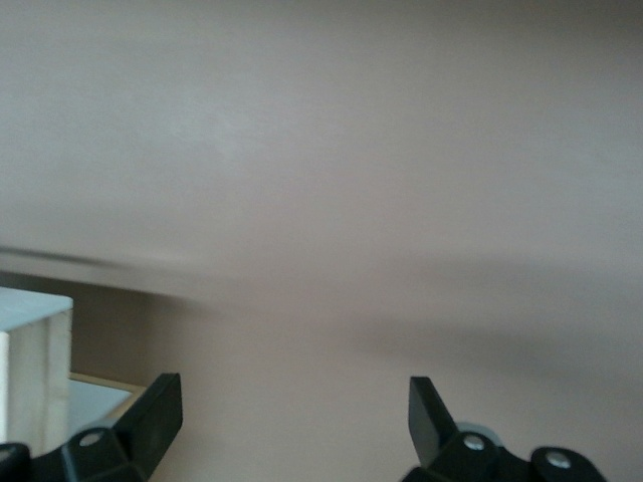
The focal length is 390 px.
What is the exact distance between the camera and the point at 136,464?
11.4cm

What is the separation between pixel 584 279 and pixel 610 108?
167 mm

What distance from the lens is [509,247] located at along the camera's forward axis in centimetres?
39.6

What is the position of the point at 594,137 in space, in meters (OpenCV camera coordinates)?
(0.262, -0.102, 0.373)

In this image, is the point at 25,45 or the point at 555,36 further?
the point at 25,45

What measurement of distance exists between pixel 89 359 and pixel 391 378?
364mm

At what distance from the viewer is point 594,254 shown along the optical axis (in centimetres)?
38.7

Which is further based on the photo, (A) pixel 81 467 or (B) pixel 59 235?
(B) pixel 59 235

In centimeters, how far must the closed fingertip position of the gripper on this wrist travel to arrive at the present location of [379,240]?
26.4

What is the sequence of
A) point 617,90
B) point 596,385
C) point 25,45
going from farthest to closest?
point 25,45, point 596,385, point 617,90

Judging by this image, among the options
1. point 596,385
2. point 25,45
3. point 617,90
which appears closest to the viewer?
point 617,90

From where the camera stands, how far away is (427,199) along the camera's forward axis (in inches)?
15.72

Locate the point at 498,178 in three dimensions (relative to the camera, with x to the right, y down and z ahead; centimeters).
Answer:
(17.5, -6.5, 38.8)

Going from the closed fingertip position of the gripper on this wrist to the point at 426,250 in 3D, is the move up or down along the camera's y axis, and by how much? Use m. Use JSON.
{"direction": "up", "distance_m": 0.051}

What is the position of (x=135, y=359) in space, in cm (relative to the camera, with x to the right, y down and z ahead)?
(-22.7, 14.1, 46.4)

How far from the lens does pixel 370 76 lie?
390 millimetres

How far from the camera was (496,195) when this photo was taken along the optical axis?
39.0cm

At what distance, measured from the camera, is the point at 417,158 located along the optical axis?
0.40 meters

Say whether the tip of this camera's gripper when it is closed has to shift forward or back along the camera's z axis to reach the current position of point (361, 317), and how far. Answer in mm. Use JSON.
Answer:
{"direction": "forward", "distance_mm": 260}

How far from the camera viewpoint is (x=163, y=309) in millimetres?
451

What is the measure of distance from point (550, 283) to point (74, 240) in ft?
1.74

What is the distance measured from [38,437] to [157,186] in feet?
0.86

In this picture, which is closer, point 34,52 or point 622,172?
point 622,172

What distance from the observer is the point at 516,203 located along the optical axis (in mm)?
389

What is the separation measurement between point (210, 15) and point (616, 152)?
42.8 centimetres

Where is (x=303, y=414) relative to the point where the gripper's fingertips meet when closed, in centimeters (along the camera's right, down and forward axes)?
(-1.2, 13.8, 28.3)

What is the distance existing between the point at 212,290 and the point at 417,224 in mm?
238
